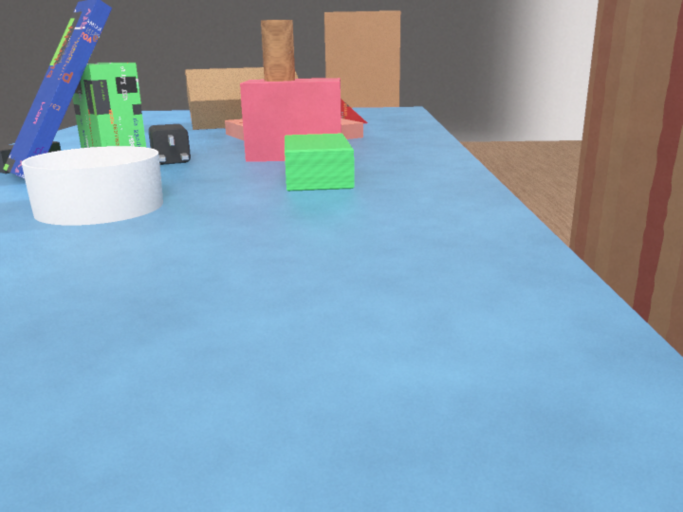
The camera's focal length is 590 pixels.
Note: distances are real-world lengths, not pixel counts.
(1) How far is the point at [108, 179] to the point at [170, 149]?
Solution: 21.0 cm
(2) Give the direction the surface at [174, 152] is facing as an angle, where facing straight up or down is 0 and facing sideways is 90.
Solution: 90 degrees
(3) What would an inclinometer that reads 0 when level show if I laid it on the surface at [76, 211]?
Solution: 88 degrees
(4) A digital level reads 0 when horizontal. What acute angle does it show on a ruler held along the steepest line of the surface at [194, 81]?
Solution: 26 degrees
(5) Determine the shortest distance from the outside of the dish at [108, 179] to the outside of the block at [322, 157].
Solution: 9.5 cm
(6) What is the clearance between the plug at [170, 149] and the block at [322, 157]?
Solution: 10.4 cm
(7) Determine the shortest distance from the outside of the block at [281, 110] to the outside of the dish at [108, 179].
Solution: 14.9 cm
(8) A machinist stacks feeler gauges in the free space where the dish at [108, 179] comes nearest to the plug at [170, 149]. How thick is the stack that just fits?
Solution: 10.5 cm
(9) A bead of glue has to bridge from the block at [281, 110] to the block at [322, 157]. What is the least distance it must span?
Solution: 4.3 cm
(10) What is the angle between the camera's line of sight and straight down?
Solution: 70 degrees
